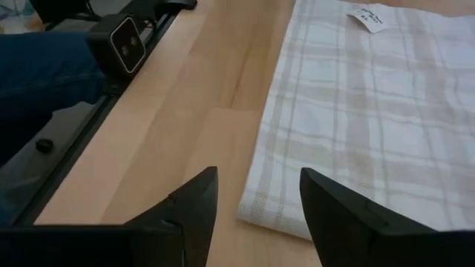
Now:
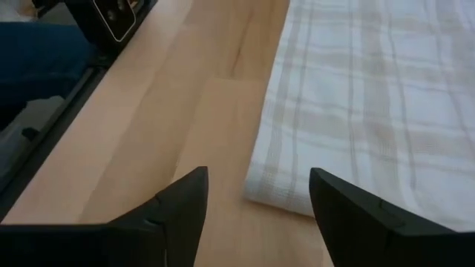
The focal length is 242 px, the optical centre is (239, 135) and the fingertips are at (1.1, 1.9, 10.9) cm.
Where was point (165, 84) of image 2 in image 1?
[171, 112]
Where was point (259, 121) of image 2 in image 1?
[254, 149]
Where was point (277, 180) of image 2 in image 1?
[267, 204]
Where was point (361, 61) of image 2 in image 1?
[346, 95]
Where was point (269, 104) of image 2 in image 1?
[262, 134]
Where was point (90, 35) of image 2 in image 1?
[105, 68]
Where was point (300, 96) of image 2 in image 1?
[291, 126]
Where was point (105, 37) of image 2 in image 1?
[118, 69]
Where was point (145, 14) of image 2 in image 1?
[154, 45]
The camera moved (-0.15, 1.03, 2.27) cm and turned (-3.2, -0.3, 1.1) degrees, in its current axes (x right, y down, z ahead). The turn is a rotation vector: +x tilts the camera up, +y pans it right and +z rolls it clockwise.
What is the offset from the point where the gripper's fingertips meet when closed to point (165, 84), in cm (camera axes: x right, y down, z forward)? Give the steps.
Same point in image 1: (171, 112)
Lens distortion: small
With the camera's turn undone = (171, 112) rotated by (3.2, 0.3, -1.1) degrees = (171, 100)
Shift in y = 100 - 84 = 16 px
Pixels from centre = 100 - 135 = -35 px
Depth = (focal length · move down - pixels from centre · move ahead) / shift = (242 · 1.03 - (-35) · 2.27) / 16 = (249.26 - (-79.45)) / 16 = 328.71 / 16 = 20.5 cm
Right of the camera = (x - centre x) · depth / focal length = (165 - 239) · 20.5 / 242 = -6.3 cm
Down from the camera = (y - centre y) · depth / focal length = (84 - 135) · 20.5 / 242 = -4.3 cm
Offset = (right, down, depth) - fingertips = (-6.3, -4.3, 20.5) - (1.1, 1.9, 10.9) = (-7.4, -6.2, 9.6) cm
Would the fingertips close on that exact spot? no
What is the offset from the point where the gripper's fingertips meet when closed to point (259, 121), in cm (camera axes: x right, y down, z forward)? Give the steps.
Same point in image 1: (254, 149)
Lens distortion: small
With the camera's turn undone = (254, 149) rotated by (3.2, 0.3, -1.1) degrees = (255, 135)
Shift in y = 135 - 121 = 14 px
Pixels from centre = 135 - 135 = 0 px
Depth = (focal length · move down - pixels from centre · move ahead) / shift = (242 · 1.03 - 0 · 2.27) / 14 = (249.26 - 0) / 14 = 249.26 / 14 = 17.8 cm
Right of the camera = (x - centre x) · depth / focal length = (259 - 239) · 17.8 / 242 = 1.5 cm
Down from the camera = (y - centre y) · depth / focal length = (121 - 135) · 17.8 / 242 = -1.0 cm
Offset = (right, down, depth) - fingertips = (1.5, -1.0, 17.8) - (1.1, 1.9, 10.9) = (0.4, -2.9, 6.9) cm
Would the fingertips close on that exact spot? no
